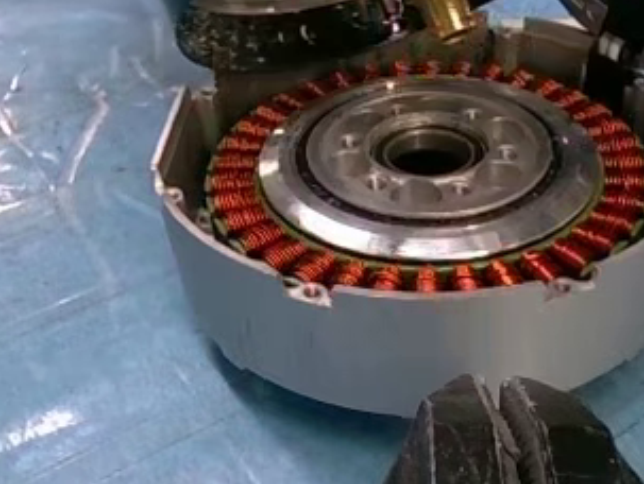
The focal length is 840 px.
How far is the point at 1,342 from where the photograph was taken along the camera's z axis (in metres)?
0.162

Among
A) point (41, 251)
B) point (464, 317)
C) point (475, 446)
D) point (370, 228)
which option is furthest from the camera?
point (41, 251)

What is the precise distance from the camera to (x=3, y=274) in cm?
17.8

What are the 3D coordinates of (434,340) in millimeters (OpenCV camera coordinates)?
(15, 14, 113)

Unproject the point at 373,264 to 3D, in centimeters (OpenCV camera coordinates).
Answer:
(0.8, 0.4, 12.8)

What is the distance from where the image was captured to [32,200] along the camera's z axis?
0.649ft

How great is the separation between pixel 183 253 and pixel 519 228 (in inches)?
2.05

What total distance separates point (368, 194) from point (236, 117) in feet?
0.126

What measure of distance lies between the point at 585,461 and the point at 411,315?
4.1cm

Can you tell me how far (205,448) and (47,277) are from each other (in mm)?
59

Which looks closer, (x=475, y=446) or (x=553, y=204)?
(x=475, y=446)

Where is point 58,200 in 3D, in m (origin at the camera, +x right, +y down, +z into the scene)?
(-0.059, -0.009, 0.197)

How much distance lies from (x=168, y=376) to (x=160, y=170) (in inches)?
1.48

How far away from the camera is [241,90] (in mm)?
165

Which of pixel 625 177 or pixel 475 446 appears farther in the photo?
pixel 625 177

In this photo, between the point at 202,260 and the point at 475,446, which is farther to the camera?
the point at 202,260

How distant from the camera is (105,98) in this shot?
0.764 feet

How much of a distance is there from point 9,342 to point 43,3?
0.530 feet

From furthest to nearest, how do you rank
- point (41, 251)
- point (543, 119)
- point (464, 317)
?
point (41, 251), point (543, 119), point (464, 317)

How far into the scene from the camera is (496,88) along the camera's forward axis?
0.537 feet

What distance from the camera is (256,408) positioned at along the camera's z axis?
143 mm

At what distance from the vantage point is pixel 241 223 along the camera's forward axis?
138 millimetres

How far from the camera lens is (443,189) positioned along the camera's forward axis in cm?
13.8
